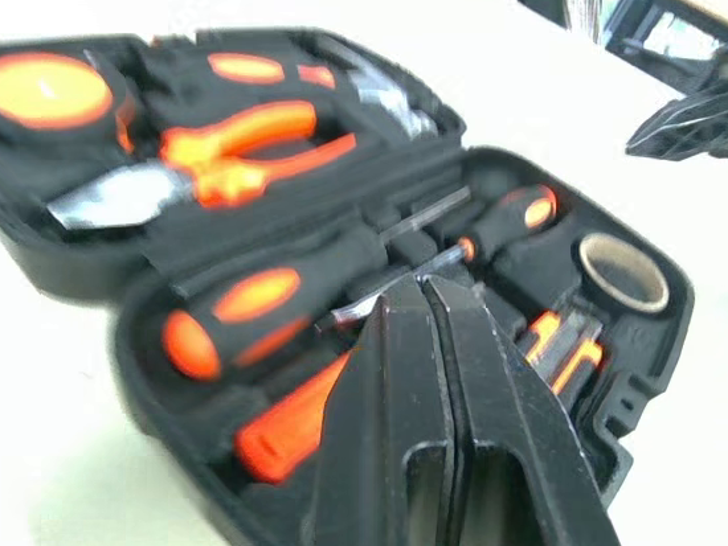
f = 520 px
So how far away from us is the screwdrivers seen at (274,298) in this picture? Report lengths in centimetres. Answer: About 18.8 cm from the camera.
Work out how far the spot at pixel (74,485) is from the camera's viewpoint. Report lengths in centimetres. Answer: It's about 15.9 cm away.
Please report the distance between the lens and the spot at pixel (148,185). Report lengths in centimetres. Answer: That's 20.8 cm.
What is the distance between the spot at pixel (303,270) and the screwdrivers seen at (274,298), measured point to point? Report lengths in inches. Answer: Just about 0.7 in.
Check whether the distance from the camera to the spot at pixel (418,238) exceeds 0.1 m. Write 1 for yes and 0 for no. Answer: 1
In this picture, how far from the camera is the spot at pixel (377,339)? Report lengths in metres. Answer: 0.074 m, roughly.
